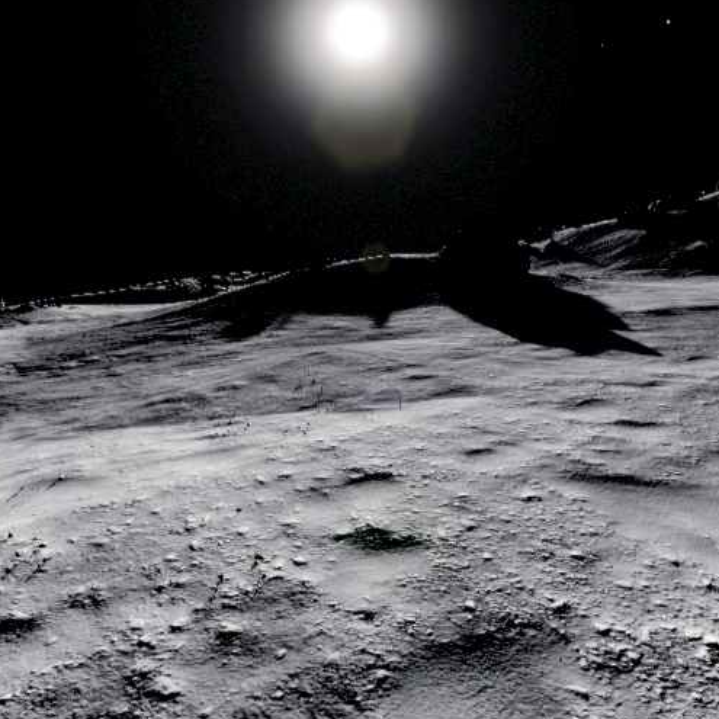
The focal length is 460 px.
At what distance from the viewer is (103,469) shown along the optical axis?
18.9 feet

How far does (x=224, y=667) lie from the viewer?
103 inches

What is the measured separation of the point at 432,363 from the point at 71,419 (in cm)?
797

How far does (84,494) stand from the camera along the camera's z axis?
476 centimetres

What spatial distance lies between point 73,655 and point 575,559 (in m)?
3.12

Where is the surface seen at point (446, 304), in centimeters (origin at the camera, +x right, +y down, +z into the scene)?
(406, -258, 2107)

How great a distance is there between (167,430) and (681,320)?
1424 cm

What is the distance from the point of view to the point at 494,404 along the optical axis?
7.11m

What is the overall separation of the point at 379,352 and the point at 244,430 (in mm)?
5595

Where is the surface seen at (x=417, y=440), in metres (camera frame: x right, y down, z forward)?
(0.72, 0.96, 5.68)

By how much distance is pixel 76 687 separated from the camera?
8.40ft

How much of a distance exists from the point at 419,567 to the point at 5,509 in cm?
405

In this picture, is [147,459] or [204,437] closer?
[147,459]

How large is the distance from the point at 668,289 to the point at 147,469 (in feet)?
86.2

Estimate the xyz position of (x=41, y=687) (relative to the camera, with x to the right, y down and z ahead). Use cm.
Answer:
(-158, 163, 257)

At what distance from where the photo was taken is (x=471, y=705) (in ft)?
7.63

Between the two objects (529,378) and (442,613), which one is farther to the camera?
(529,378)

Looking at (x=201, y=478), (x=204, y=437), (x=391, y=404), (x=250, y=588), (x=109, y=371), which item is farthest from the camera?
(x=109, y=371)

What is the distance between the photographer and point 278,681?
2.52 meters

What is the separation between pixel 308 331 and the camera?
17834mm

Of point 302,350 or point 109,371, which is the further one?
point 109,371

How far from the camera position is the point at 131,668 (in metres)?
2.65

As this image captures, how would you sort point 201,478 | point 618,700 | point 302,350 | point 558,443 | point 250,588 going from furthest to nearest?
point 302,350 → point 558,443 → point 201,478 → point 250,588 → point 618,700
